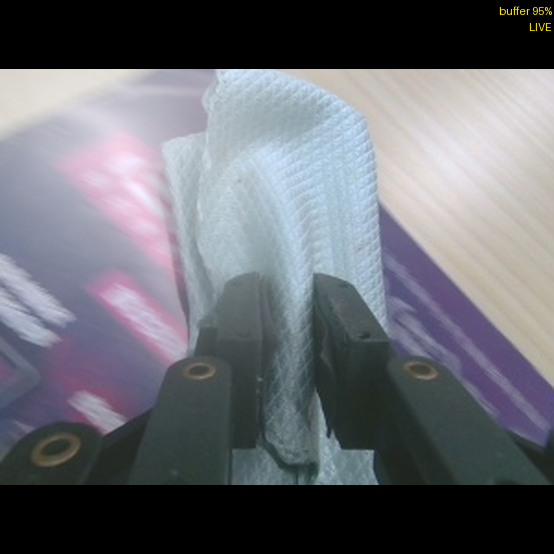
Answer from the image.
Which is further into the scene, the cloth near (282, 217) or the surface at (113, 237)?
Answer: surface at (113, 237)
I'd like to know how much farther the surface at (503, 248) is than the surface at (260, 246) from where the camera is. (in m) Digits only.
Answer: 0.066
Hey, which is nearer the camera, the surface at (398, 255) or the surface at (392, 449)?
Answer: surface at (392, 449)
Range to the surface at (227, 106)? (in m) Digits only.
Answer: 0.100
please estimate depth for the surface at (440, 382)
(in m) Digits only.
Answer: 0.066
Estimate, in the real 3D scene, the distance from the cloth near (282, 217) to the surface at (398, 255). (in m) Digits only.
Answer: 0.065
